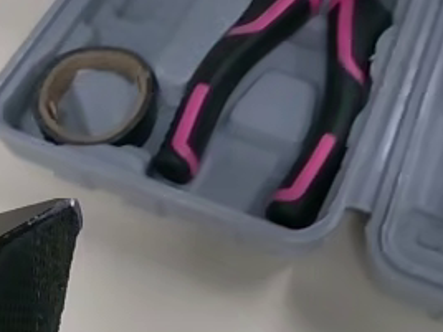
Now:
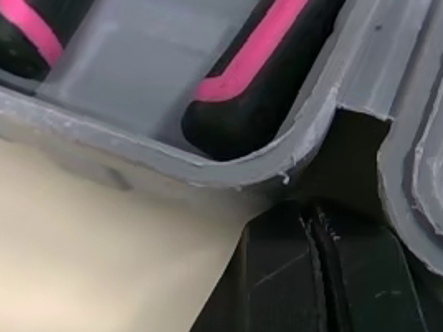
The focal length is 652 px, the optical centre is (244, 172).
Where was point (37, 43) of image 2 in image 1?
[191, 166]
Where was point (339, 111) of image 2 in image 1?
[346, 208]
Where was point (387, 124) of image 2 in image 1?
[369, 214]
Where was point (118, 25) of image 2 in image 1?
[224, 155]
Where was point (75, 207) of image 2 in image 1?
[203, 251]
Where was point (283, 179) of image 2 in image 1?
[323, 238]
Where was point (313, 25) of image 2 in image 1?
[331, 164]
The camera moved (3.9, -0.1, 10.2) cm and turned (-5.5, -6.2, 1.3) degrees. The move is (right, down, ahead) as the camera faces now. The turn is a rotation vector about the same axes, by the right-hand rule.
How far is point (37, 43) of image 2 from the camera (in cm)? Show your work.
Same point in image 1: (191, 166)
Lens distortion: small
Without the rotation = (191, 166) rotated by (5.5, 6.2, -1.3) degrees = (261, 104)
Parallax in x = 261 - 37 = 224 px
Pixels from centre = 261 - 244 = 17 px
Depth = (focal length · move right - pixels from centre · move ahead) / parallax = (652 · 3.9 - 17 · 10.2) / 224 = (2542.8 - 173.4) / 224 = 2369.4 / 224 = 10.6 cm
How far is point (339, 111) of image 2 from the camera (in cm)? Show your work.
Same point in image 1: (346, 208)
Lens distortion: small
Without the rotation = (346, 208) rotated by (5.5, 6.2, -1.3) degrees = (420, 142)
Parallax in x = 420 - 339 = 81 px
Pixels from centre = 420 - 244 = 176 px
Depth = (focal length · move right - pixels from centre · move ahead) / parallax = (652 · 3.9 - 176 · 10.2) / 81 = (2542.8 - 1795.2) / 81 = 747.6 / 81 = 9.2 cm
